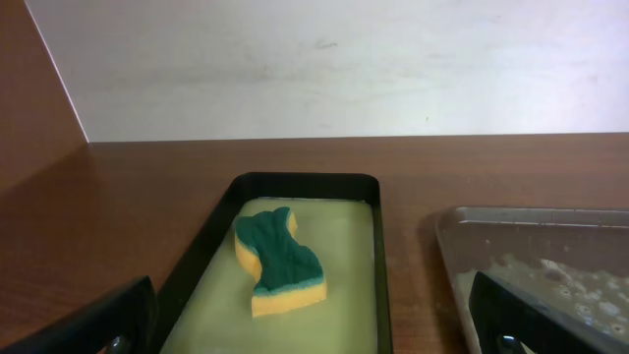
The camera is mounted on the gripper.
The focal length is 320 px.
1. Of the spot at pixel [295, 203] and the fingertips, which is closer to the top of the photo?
The spot at pixel [295, 203].
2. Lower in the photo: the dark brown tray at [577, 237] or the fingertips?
The fingertips.
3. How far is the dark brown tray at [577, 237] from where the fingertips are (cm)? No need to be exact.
38 centimeters.
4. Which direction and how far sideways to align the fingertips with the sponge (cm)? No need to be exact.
Left: 3 centimeters.
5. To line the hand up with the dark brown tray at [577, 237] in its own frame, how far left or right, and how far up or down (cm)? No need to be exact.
Right: 29 centimeters, then down: 14 centimeters.
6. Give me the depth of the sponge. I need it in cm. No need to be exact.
30 centimeters.
